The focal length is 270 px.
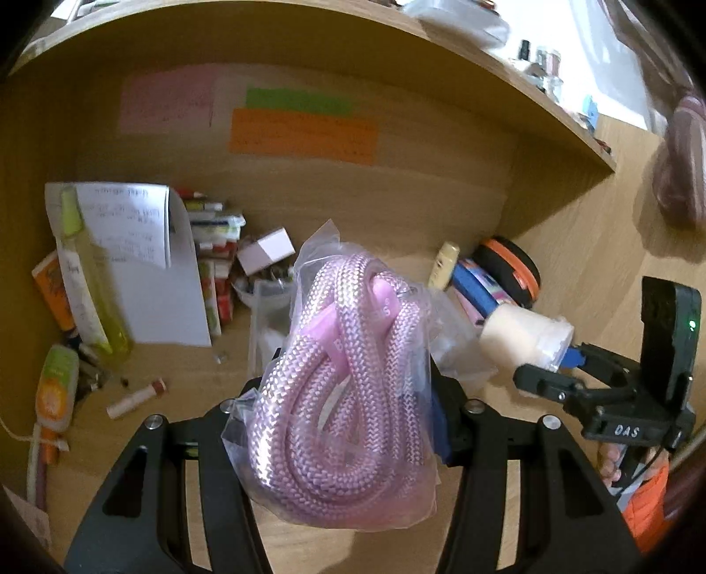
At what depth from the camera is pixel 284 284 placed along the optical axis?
31.9cm

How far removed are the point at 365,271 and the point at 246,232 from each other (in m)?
0.329

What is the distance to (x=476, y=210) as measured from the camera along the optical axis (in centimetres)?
48.3

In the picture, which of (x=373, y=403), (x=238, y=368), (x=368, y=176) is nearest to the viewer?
(x=373, y=403)

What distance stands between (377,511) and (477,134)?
0.515 metres

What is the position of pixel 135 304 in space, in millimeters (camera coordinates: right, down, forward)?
(-257, 23, 245)

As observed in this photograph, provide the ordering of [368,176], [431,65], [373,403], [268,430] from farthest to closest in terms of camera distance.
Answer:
[368,176] → [431,65] → [373,403] → [268,430]

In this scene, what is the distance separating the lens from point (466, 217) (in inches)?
19.12

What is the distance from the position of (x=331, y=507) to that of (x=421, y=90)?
42.4 centimetres

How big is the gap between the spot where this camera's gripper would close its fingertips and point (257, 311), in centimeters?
17.1

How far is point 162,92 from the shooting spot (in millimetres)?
216

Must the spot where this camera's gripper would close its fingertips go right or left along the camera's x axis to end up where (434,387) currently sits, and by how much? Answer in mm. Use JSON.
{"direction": "right", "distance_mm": 29}

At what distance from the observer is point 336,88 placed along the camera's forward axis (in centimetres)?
29.6

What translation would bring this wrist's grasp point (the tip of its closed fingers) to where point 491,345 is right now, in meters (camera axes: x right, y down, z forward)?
(0.108, 0.012, 0.056)

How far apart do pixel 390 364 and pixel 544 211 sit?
0.490m

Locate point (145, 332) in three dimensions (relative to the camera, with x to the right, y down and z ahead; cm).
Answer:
(-26.4, 6.0, 26.9)

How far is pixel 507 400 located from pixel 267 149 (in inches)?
18.75

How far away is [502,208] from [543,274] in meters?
0.170

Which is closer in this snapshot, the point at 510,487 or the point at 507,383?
the point at 510,487

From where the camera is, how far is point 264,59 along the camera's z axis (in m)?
0.233

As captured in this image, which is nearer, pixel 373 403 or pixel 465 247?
pixel 373 403

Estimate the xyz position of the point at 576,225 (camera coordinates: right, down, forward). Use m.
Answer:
(0.380, -0.101, 0.334)

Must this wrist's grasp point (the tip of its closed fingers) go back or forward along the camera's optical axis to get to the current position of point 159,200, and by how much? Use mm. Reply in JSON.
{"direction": "forward", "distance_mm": 29}

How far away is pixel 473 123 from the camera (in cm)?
37.5

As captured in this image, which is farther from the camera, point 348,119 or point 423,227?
point 423,227

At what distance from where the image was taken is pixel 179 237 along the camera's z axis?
0.216m

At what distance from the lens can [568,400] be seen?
119 millimetres
